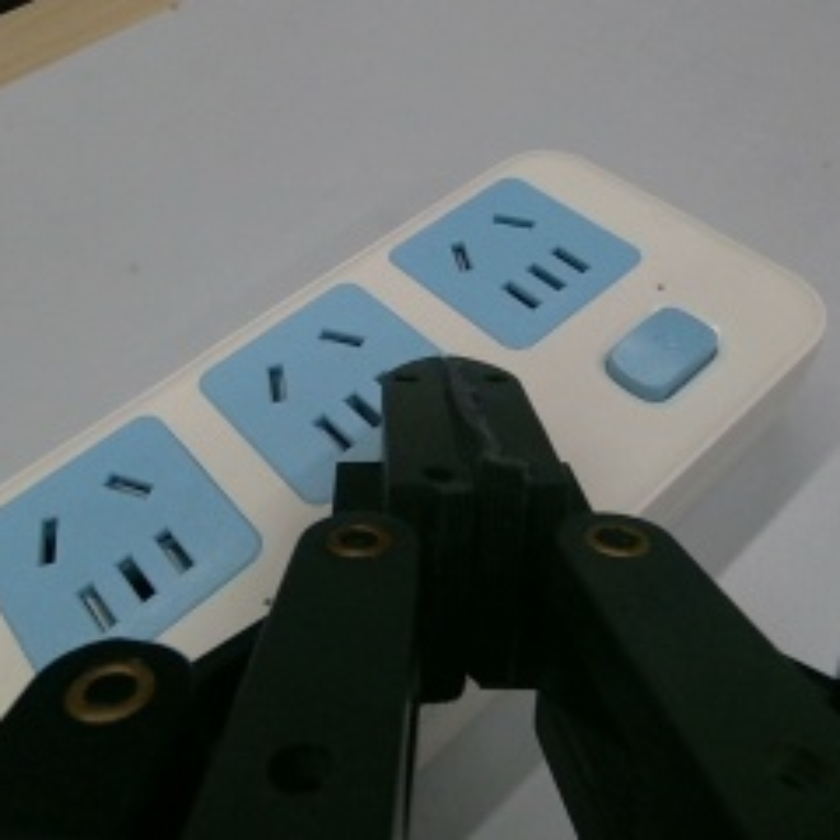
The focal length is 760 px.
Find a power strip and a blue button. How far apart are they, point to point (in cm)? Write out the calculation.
Power strip: pixel (554, 278), depth ~ 13.5 cm
Blue button: pixel (663, 355), depth ~ 12.1 cm
Difference across the image ~ 2.1 cm
Depth difference = 13.5 - 12.1 = 1.4 cm
Distance = sqrt(difference across the image**2 + depth difference**2) = sqrt(2.1**2 + 1.4**2) = 2.5 cm
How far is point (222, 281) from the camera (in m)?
0.182
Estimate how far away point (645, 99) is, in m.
0.211
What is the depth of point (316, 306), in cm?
13.4
